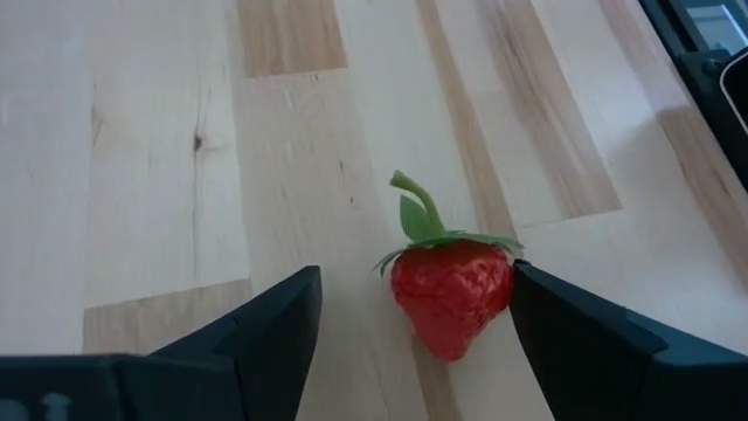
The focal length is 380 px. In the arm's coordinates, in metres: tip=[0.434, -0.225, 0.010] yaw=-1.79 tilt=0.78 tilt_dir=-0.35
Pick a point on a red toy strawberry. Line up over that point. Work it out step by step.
Red toy strawberry: at (450, 294)
Where the gripper would land: (412, 280)
Gap right in the picture ≈ 0.006 m
Gap up in the picture ≈ -0.008 m
Picture right, in the arm's axes = (cos(yaw), sin(yaw)) = (cos(-1.79), sin(-1.79)) = (-0.217, -0.976)
Picture up, in the arm's axes = (-sin(yaw), cos(yaw)) = (0.976, -0.217)
Move = gap right × picture right + gap up × picture up = 0.006 × (-0.217, -0.976) + (-0.008) × (0.976, -0.217) = (-0.009, -0.004) m
Target = tip + move = (0.434, -0.225) + (-0.009, -0.004) = (0.425, -0.229) m
Distance to move = √((-0.009)² + (-0.004)²) = 0.010 m
Lined up already (within 0.02 m)? 0.010 < 0.02, so yes
